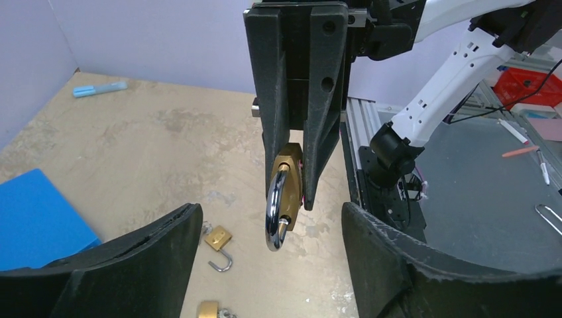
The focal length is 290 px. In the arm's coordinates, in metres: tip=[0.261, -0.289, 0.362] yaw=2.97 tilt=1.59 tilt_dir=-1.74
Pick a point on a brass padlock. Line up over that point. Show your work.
Brass padlock: pixel (219, 236)
Going straight down, the gripper lands at: (270, 209)
Offset right in the image: about -0.071 m
Offset up in the image: about 0.158 m (as if seen from straight overhead; perspective puts the point's pixel below the landing spot)
Image right, in the arm's axes = (cos(yaw), sin(yaw)) = (cos(2.97), sin(2.97)) = (-0.985, 0.171)
Image up, in the arm's axes = (-sin(yaw), cos(yaw)) = (-0.171, -0.985)
Move = offset right * image right + offset up * image up = -0.071 * (-0.985, 0.171) + 0.158 * (-0.171, -0.985) = (0.043, -0.168) m
New position = tip + move = (0.261, -0.289) + (0.043, -0.168) = (0.304, -0.457) m
Length of the move = sqrt(0.043^2 + (-0.168)^2) = 0.173 m
Lined up to begin with (within 0.02 m)? 0.173 >= 0.02, so no
